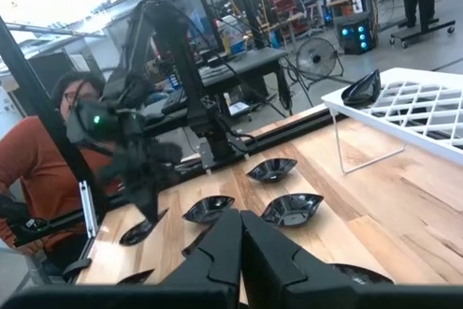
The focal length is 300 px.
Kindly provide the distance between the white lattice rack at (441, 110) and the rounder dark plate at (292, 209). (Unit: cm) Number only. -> 24.6
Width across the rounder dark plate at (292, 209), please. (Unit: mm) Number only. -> 86
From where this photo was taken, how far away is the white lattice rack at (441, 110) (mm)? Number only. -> 351
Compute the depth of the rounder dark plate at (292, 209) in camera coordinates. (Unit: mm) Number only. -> 507
